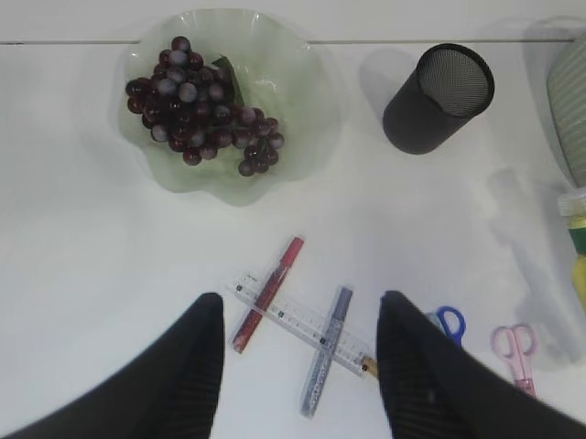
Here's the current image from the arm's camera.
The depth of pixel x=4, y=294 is 43.2 cm.
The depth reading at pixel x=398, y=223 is 51.3 cm.
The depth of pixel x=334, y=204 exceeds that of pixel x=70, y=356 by 8.0 cm.
